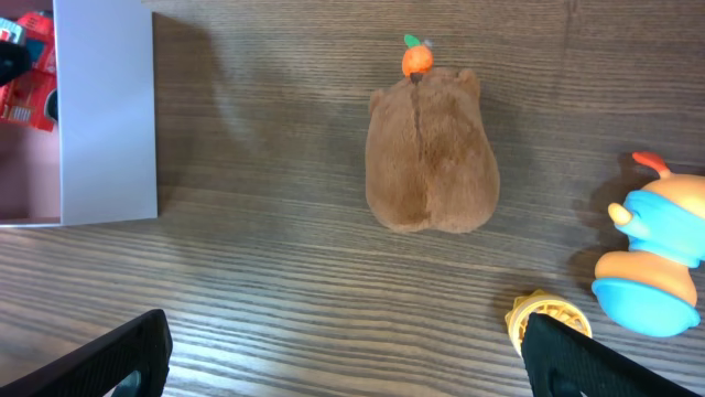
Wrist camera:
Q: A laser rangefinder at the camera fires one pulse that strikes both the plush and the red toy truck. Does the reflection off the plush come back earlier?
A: Yes
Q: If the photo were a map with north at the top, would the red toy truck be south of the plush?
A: No
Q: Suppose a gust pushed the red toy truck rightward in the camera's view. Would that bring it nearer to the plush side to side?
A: Yes
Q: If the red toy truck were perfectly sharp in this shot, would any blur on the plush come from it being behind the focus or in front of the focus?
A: In front of the focus
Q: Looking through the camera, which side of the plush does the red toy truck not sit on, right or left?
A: Right
